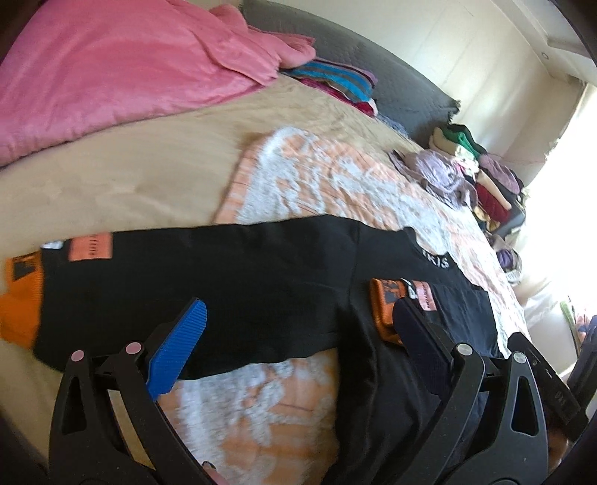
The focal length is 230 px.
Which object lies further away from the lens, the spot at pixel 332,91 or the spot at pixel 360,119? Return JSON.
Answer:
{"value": "spot at pixel 332,91"}
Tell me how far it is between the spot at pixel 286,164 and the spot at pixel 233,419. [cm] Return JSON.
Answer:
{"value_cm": 34.8}
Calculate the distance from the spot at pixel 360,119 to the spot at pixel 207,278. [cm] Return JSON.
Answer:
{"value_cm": 124.3}
